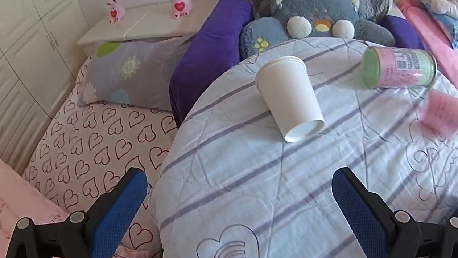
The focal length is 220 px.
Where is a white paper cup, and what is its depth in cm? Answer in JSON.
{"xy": [282, 81], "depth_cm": 27.1}
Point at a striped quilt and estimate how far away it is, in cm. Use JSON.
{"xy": [256, 235], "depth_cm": 20.4}
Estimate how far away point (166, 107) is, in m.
0.912
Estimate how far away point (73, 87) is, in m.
1.492
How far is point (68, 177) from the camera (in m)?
0.737
